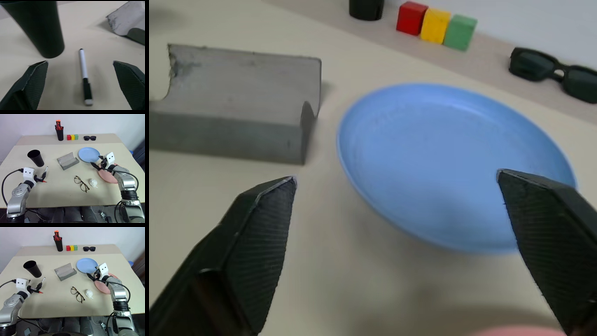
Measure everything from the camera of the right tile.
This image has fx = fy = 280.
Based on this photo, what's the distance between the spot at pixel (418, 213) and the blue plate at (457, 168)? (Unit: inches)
Estimated: 2.7 in.
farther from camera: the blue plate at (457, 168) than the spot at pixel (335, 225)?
Yes.
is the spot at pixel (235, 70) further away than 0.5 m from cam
No.
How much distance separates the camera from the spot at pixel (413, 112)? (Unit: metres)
0.295 m.
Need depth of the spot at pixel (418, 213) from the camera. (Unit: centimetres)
The depth is 20.6 cm.
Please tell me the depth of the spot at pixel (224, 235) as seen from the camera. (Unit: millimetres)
Roughly 62 mm.
